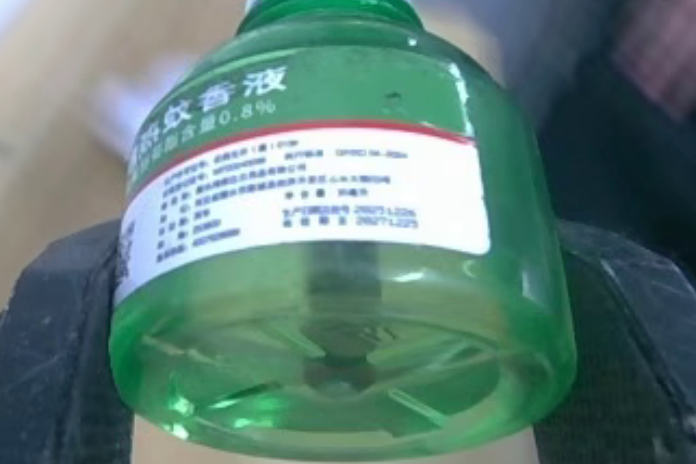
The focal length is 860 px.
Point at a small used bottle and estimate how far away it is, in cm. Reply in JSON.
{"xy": [343, 293], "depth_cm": 6.3}
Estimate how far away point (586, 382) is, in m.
0.073
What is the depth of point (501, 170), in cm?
7.3
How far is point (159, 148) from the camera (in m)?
0.079
